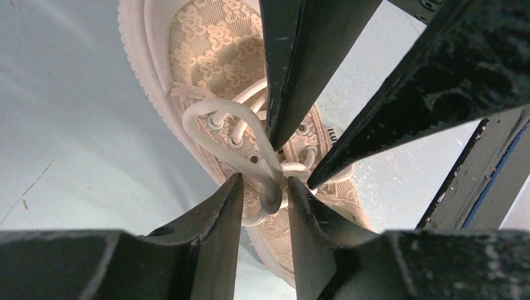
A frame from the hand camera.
Input: Left or right of the claw is the thin dark scratch at (x=52, y=162)? Reply in plain English.
Output: With the gripper as reference, the thin dark scratch at (x=52, y=162) sits to the left.
Input: State the lateral offset of the shoe at (x=192, y=40) with respect to the gripper tips. Reply in plain English.
Output: Measured left/right from the fingertips, the shoe at (x=192, y=40) sits 3.8 centimeters left.
Input: How far ahead of the fingertips is the thin dark scratch at (x=52, y=162), measured along the gripper's pointing direction? Reply in plain English.
Output: Ignoring sideways offset, the thin dark scratch at (x=52, y=162) is ahead of the fingertips along the gripper's pointing direction by 1.9 centimeters.
Input: would 10 centimeters of forward travel leave the gripper short of the shoe at (x=192, y=40)
Reply YES or NO.
Output: NO
